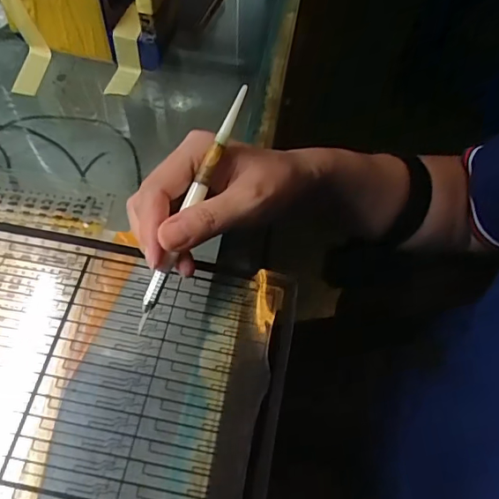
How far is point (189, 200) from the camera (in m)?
0.279
